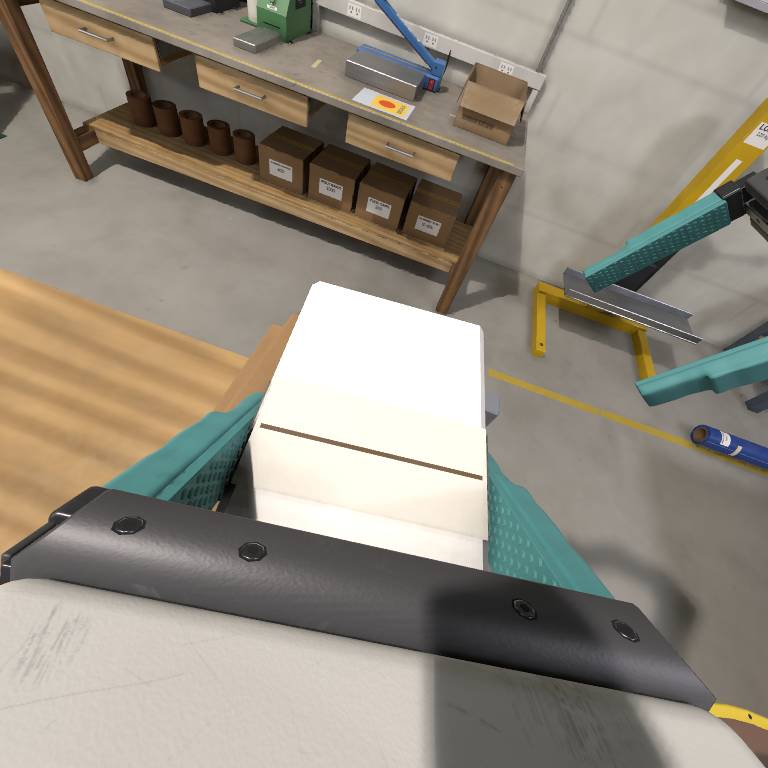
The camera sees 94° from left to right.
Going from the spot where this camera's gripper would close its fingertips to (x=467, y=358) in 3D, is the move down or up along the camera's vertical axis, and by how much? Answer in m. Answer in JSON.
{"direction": "up", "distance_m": 0.043}

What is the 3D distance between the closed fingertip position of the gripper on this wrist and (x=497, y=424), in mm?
1754

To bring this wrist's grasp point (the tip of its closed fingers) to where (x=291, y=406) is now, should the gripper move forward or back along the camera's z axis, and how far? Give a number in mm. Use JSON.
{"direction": "back", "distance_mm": 36}

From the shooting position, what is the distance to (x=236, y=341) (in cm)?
175.4

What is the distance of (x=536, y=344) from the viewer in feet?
7.034

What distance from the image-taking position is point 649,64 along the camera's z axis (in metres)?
1.664

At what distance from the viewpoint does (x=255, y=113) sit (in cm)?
227.7

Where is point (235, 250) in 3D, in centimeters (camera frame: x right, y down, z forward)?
(-87.3, -78.5, 210.3)

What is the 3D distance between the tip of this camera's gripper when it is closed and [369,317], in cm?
6.5

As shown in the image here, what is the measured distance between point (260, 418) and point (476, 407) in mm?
96

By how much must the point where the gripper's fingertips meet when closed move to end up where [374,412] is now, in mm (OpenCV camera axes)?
(4, -18, -29)

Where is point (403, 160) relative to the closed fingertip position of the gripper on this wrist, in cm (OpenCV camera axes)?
(9.4, -101.9, 139.9)

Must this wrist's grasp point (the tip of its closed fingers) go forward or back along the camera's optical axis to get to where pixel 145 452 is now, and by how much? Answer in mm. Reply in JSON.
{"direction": "forward", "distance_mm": 302}

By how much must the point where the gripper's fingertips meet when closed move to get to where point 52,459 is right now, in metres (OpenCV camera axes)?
(-0.415, 0.066, 0.273)

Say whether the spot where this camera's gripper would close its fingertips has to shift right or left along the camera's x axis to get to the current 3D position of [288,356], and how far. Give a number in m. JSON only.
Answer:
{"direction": "left", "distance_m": 0.035}

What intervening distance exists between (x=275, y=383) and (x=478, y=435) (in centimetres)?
9.1

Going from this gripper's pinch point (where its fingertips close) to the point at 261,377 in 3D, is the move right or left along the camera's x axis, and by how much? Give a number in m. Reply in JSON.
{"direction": "left", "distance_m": 0.076}

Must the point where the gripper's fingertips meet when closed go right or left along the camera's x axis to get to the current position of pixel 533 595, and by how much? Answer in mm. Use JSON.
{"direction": "right", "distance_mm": 38}

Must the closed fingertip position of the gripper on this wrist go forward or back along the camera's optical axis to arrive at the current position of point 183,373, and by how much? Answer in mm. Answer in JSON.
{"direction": "forward", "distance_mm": 378}

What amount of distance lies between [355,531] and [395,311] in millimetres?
114
